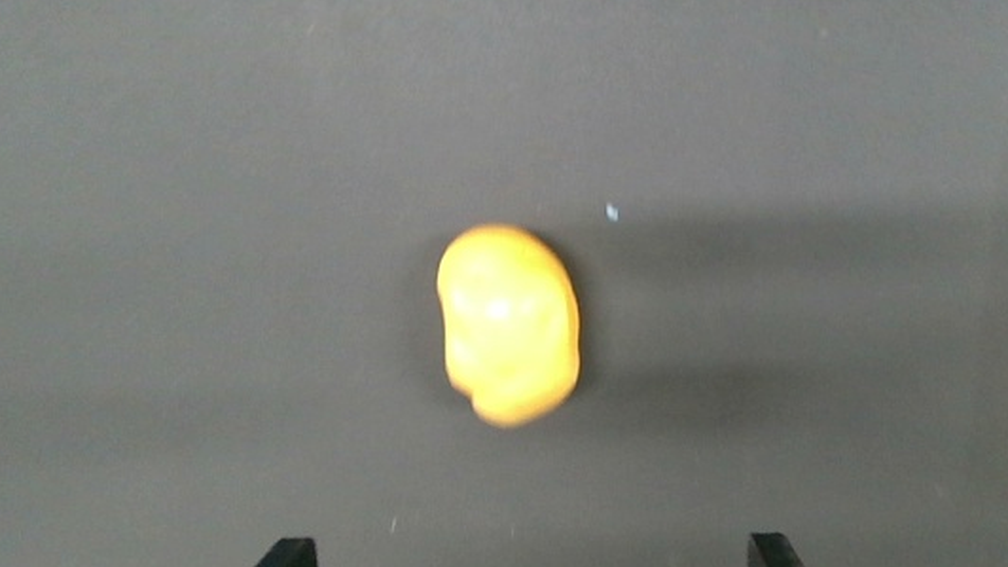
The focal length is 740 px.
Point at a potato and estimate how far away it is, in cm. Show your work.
Location: (510, 325)
Edges: (500, 225), (521, 423)
Span in pixels = sqrt((521 - 500)^2 + (423 - 225)^2) = 199 px
Physical span ≈ 9.6 cm
Depth = focal length * physical span / span in pixels = 740 * 9.6 / 199 = 35.7 cm
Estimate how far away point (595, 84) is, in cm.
34.9
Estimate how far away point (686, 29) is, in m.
0.34
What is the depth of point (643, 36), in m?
0.34
